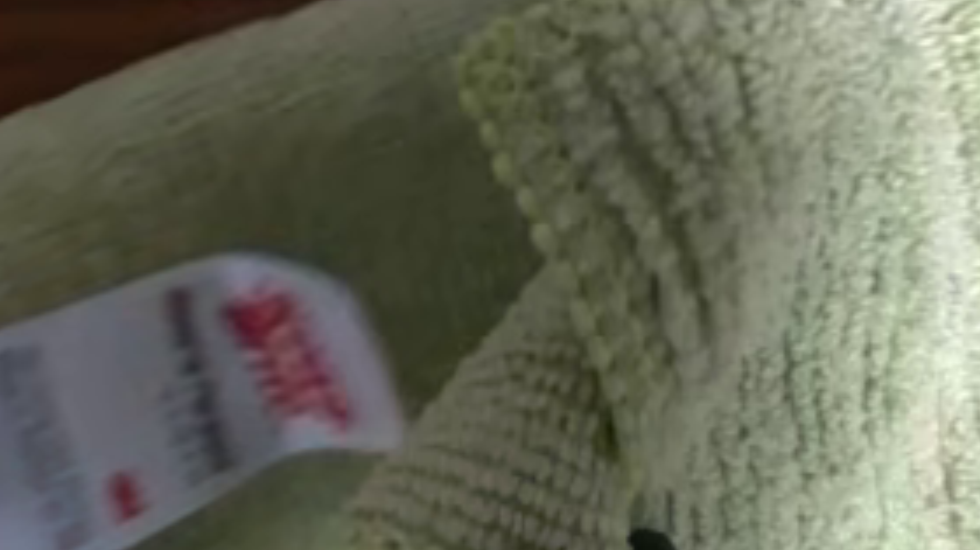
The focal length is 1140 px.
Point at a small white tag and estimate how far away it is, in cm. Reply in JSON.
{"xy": [117, 408], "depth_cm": 8.6}
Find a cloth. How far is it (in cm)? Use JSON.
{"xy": [817, 183], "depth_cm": 11.2}
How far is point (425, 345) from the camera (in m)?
0.100
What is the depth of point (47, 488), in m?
0.083
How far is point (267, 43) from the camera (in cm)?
10.7
